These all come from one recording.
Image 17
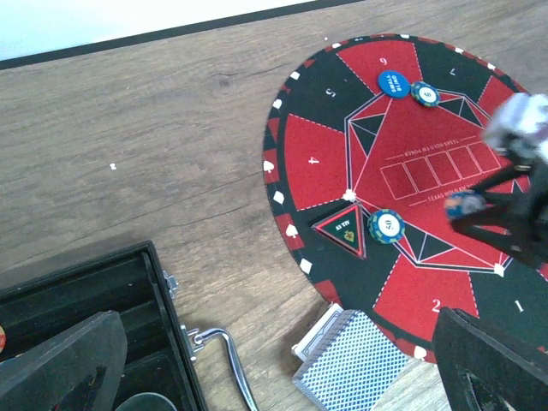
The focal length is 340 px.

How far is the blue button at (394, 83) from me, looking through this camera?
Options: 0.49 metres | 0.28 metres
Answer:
0.49 metres
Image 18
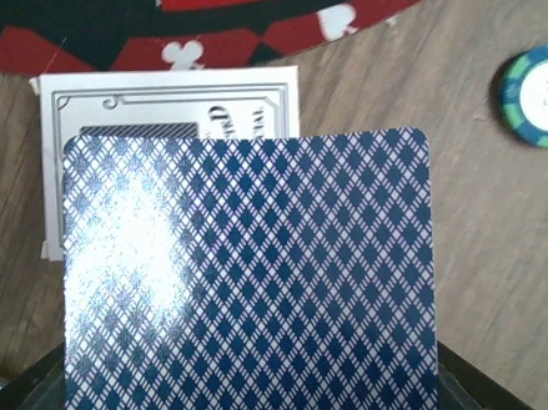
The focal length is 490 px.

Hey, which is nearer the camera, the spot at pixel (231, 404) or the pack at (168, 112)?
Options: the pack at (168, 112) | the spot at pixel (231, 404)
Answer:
the spot at pixel (231, 404)
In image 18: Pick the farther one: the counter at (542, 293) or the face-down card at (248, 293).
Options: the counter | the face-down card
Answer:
the counter
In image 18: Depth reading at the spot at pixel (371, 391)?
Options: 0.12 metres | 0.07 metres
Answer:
0.07 metres
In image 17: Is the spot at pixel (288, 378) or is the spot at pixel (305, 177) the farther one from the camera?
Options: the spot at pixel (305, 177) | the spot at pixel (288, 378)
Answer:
the spot at pixel (305, 177)
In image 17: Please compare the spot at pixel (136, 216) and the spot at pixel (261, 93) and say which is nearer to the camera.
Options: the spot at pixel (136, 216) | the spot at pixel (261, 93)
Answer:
the spot at pixel (136, 216)
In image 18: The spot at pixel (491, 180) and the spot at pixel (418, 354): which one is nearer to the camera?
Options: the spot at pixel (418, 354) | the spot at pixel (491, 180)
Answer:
the spot at pixel (418, 354)
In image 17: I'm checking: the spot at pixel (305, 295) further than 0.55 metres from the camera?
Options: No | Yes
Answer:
No
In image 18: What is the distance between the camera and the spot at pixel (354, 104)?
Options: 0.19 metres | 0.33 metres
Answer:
0.19 metres
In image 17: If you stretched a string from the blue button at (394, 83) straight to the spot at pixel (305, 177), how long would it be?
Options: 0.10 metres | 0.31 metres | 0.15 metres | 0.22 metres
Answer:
0.22 metres
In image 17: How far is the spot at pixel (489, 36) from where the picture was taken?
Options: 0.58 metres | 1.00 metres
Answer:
0.58 metres
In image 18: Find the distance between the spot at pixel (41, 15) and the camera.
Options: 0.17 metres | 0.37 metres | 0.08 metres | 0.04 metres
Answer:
0.17 metres
